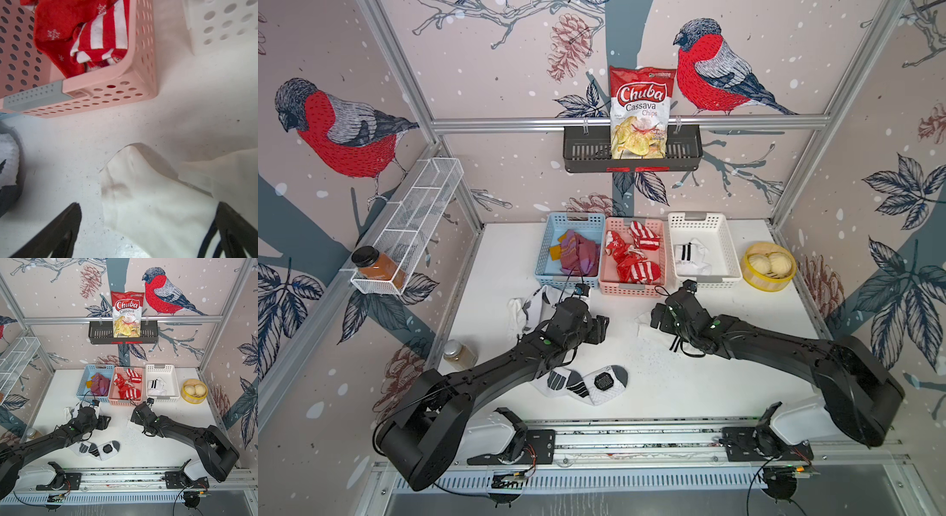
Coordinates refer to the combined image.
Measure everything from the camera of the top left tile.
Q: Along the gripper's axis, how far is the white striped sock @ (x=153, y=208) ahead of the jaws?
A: 43 mm along the approach axis.
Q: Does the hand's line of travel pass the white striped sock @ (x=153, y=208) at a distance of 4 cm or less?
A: nope
